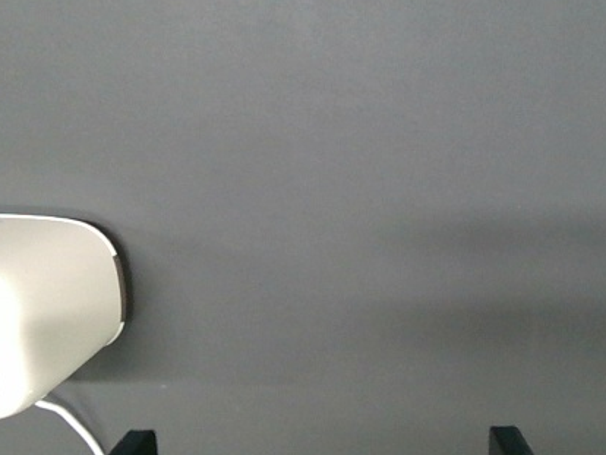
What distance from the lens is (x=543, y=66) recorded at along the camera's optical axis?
0.466m

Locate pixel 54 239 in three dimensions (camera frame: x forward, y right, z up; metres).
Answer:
(0.521, -0.216, -0.011)

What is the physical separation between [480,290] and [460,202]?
88mm

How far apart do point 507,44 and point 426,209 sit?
0.515ft

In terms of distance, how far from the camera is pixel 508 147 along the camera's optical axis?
0.487m

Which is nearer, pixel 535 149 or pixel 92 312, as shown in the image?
pixel 535 149

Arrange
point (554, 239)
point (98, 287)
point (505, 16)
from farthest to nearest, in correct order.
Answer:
point (98, 287)
point (554, 239)
point (505, 16)

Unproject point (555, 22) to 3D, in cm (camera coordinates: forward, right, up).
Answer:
(45.6, 20.9, 17.0)

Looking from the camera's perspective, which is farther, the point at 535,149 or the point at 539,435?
the point at 539,435

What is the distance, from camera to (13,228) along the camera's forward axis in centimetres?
53.3

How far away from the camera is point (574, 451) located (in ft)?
1.798

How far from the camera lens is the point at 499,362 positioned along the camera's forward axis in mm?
539

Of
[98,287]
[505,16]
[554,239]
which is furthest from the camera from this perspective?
[98,287]

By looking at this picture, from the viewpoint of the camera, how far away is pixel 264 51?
0.507m

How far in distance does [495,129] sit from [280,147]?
19.3 cm

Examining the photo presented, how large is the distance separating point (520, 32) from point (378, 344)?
0.314m

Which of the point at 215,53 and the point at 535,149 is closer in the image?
the point at 535,149

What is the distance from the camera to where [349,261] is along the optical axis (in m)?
0.541

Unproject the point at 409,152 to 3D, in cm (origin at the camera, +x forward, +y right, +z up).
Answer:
(50.5, 9.6, 6.7)

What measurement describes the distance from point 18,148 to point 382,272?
1.206 feet

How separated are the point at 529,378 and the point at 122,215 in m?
0.430

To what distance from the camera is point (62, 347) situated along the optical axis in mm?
479

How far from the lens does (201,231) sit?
0.560 m
